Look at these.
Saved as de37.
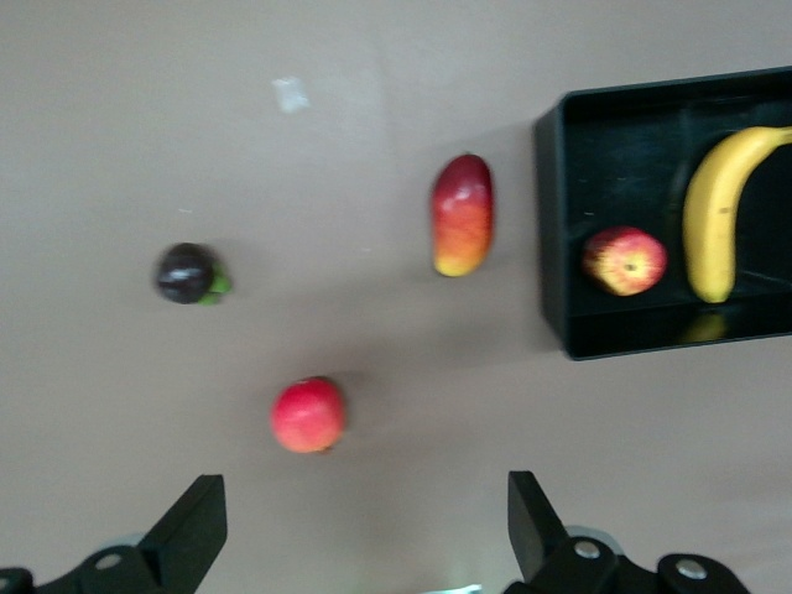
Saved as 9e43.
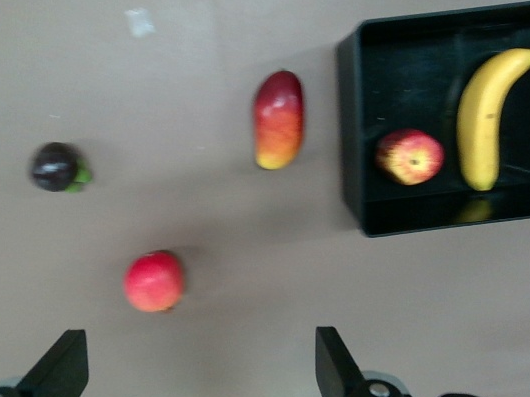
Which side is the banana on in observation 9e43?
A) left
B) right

B

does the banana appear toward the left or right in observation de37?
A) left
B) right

B

